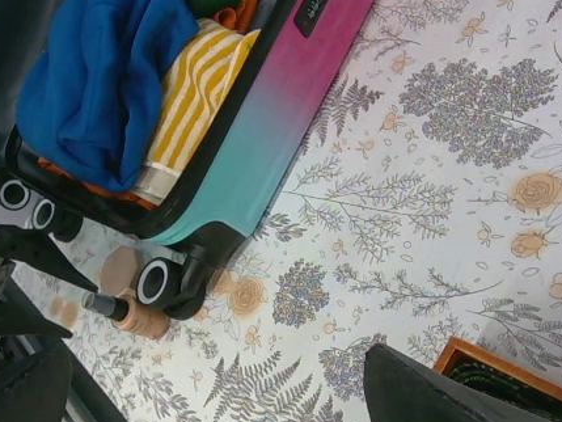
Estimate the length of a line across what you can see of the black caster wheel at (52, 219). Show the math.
Physical size ≈ 7.2 cm
Edge pixels: (32, 210), (78, 232)
Size in the image = √((78 − 32)² + (232 − 210)²) = 51 px
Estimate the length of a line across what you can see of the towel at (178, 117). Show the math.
Physical size ≈ 18.3 cm
Edge pixels: (137, 193), (227, 29)
Size in the image = √((227 − 137)² + (193 − 29)²) = 187 px
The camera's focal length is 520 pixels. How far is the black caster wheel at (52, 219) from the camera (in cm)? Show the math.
Depth = focal length × physical size ÷ size in the image = 520 × 7.2 ÷ 51 = 73.4 cm
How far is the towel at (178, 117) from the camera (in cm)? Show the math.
Depth = focal length × physical size ÷ size in the image = 520 × 18.3 ÷ 187 = 50.9 cm
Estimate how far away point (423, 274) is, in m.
0.387
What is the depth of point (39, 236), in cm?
47.5
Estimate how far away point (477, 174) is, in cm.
38.4
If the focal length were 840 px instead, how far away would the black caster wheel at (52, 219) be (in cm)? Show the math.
Depth = focal length × physical size ÷ size in the image = 840 × 7.2 ÷ 51 = 118.6 cm
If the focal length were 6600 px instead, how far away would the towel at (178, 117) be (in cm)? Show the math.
Depth = focal length × physical size ÷ size in the image = 6600 × 18.3 ÷ 187 = 645.9 cm
